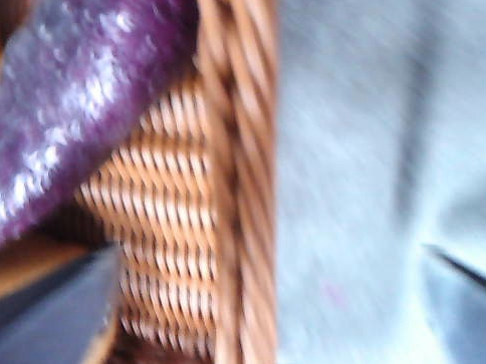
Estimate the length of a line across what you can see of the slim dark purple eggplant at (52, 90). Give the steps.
Real size: about 4.5 cm
Edge pixels: (2, 64), (129, 130)
Size in pixels = sqrt((129 - 2)^2 + (130 - 64)^2) = 143 px
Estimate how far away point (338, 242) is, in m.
0.17
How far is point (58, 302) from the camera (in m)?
0.09
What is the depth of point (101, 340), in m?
0.19
